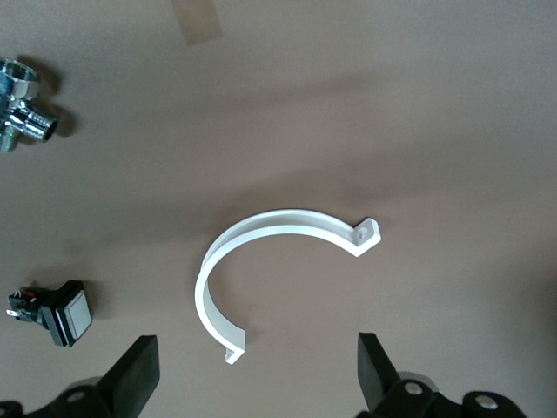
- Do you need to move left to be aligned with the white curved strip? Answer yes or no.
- No.
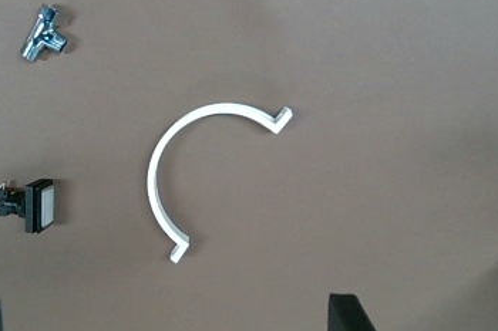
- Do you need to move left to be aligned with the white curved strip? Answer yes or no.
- No.
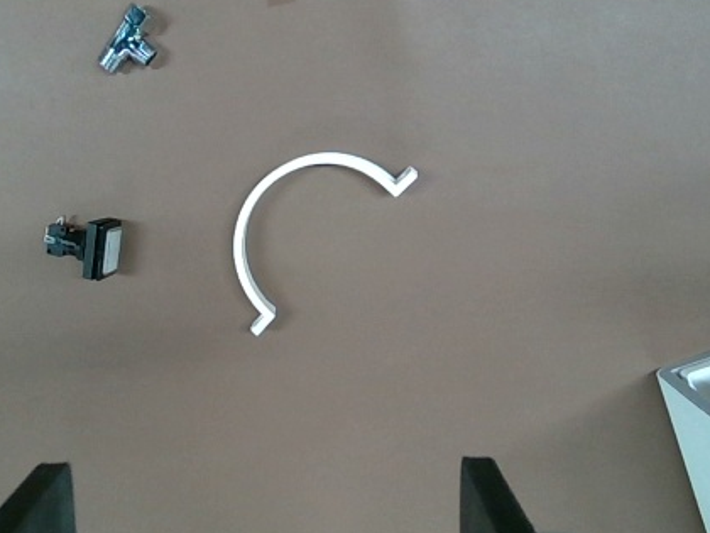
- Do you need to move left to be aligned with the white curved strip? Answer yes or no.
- No.
